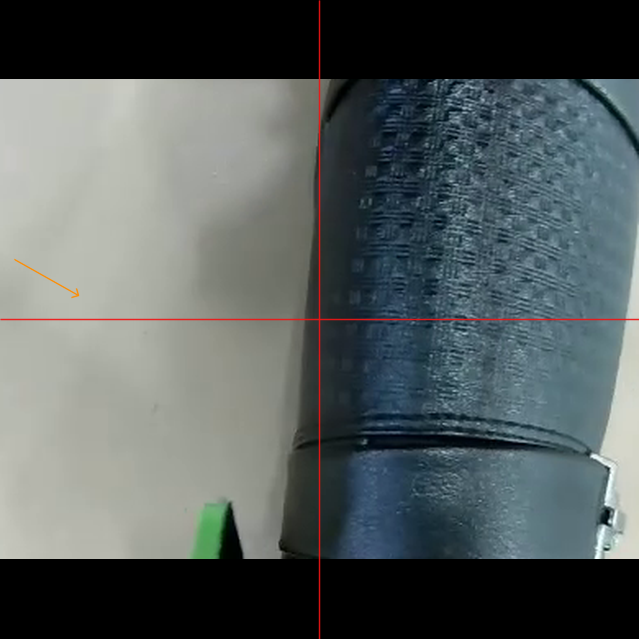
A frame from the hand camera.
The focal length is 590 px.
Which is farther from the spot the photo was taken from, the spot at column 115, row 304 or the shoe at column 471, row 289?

The spot at column 115, row 304 lies farther out.

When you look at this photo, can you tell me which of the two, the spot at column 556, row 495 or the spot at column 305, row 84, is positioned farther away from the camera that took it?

The spot at column 305, row 84, I'd say.

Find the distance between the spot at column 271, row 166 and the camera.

Roughly 6.0 inches from the viewpoint.

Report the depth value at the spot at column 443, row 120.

About 4.2 inches from the camera.

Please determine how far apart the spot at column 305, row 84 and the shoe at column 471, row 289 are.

Looks like 3.0 inches.

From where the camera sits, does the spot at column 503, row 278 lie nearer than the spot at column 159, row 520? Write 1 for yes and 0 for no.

1

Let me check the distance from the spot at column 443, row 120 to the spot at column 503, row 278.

Roughly 1.2 inches.

